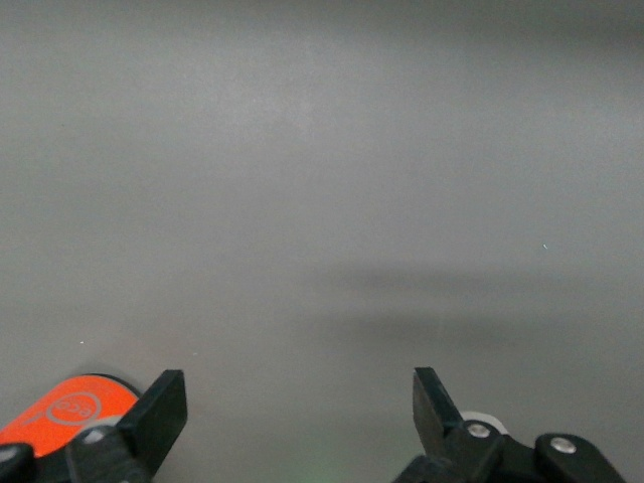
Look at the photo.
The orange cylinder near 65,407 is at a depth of 0.544m.
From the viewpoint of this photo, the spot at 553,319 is 0.574m away.
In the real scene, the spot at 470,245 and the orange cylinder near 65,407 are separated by 0.618m, point to point.
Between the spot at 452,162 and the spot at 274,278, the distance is 0.304m.
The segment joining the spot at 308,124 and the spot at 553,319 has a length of 0.457m.
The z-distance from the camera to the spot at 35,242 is 0.589m.
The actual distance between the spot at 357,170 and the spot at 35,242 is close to 0.499m.
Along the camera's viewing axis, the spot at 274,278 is 0.583m out.
